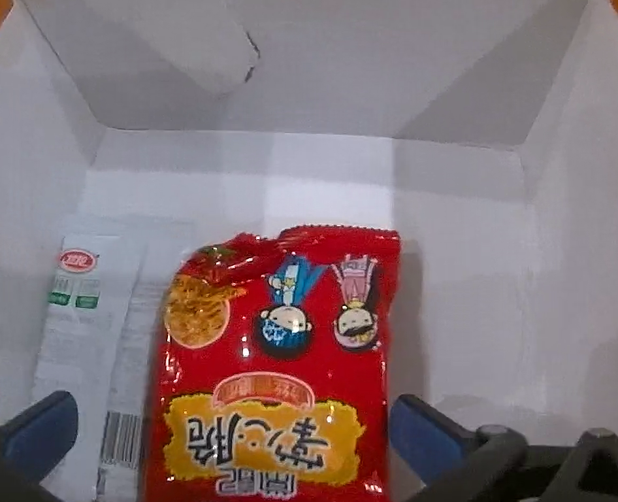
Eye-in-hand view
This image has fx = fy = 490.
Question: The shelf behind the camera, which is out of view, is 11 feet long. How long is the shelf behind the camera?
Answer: 11 feet long

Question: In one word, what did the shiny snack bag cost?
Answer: Unknown

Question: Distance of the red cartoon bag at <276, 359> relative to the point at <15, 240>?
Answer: About 107 mm.

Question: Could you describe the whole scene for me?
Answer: A gripper with blue pads reaches into a white box. Inside is a shiny red bag with upside-down cartoon figures and Chinese writing, and to its left is pale packaging with a barcode and a small red oval logo.

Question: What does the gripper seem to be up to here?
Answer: It seems to be reaching into a white box to pick up a red snack bag.

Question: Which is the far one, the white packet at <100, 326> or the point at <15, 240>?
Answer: The white packet at <100, 326>.

